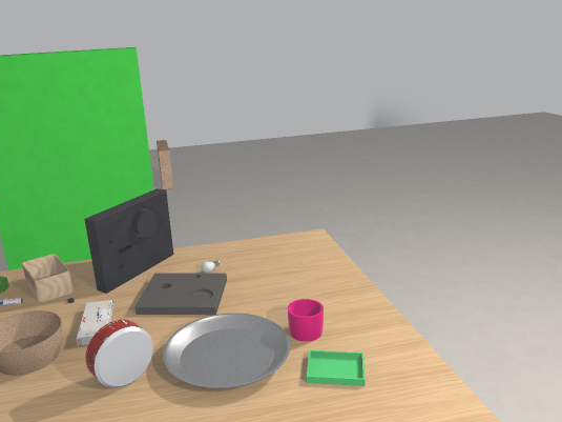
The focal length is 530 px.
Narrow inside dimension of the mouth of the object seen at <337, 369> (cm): 5.4
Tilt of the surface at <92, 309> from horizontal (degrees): 0
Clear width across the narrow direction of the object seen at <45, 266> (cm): 5.7
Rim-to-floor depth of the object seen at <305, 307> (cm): 3.8
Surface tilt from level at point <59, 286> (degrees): 90
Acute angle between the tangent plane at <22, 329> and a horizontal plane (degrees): 76
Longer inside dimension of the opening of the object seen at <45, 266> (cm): 9.4
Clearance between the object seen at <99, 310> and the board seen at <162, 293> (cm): 3.9
